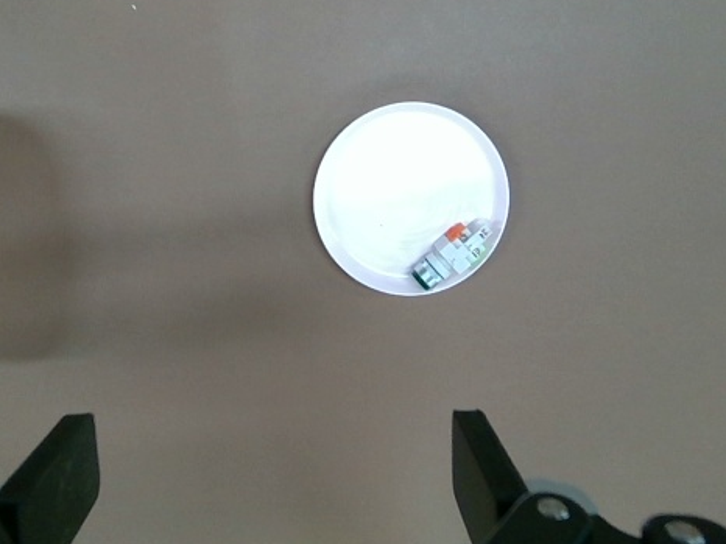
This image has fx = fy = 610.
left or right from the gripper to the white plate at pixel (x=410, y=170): Right.
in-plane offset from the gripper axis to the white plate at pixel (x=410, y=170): Right 4.2in, up 1.7in.
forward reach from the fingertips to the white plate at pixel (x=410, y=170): 16.6in.
